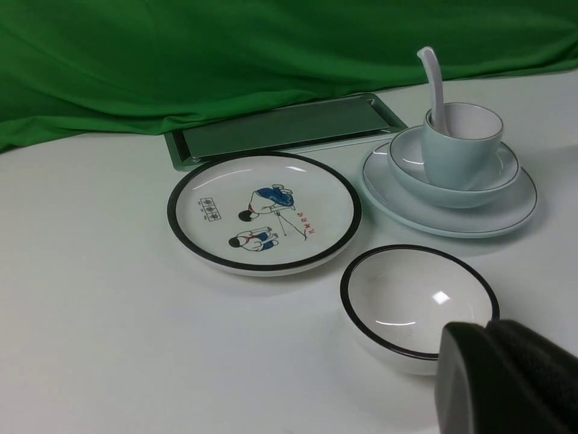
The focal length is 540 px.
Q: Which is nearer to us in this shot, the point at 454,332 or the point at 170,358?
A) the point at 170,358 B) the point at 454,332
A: B)
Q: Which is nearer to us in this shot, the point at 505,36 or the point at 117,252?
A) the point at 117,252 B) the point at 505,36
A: A)
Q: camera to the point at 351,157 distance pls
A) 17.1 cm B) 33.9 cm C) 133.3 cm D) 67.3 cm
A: D)
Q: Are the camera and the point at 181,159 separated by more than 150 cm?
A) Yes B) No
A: B)
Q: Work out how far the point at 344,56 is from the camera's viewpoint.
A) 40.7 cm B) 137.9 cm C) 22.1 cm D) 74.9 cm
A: D)
